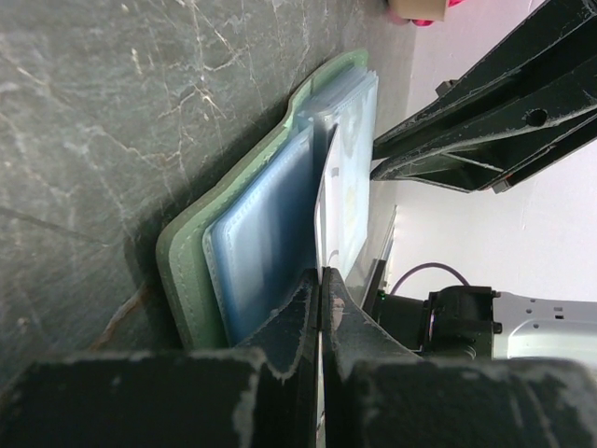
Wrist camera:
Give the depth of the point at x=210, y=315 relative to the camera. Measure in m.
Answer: About 0.095 m.
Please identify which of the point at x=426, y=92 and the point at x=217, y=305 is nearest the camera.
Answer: The point at x=217, y=305.
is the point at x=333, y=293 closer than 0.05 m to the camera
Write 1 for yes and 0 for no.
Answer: 0
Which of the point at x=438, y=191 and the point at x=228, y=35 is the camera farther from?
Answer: The point at x=438, y=191.
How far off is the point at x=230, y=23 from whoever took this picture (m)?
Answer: About 0.096 m.
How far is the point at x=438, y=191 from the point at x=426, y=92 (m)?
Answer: About 0.176 m.
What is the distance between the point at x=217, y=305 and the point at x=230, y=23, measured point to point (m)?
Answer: About 0.067 m.
